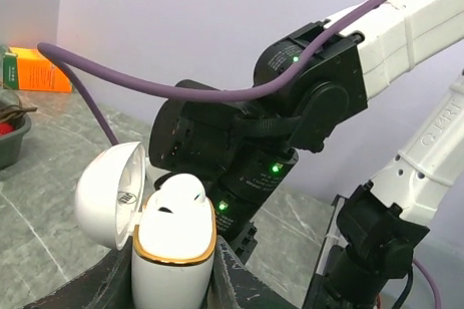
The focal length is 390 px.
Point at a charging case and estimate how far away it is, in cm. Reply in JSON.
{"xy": [172, 229], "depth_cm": 10.9}
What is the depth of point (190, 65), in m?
0.786
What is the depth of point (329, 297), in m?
0.490
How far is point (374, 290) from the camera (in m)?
0.468
